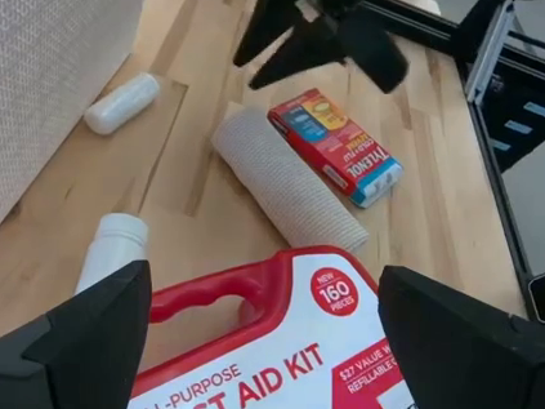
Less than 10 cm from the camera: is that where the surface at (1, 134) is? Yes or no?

no

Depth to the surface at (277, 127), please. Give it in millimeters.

About 430 mm from the camera.

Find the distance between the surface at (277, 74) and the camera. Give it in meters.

The depth is 0.351 m.

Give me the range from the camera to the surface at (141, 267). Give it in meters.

Looks like 0.097 m.

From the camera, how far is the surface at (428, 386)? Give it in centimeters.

That's 8.9 cm.

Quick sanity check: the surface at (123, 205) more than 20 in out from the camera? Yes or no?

no

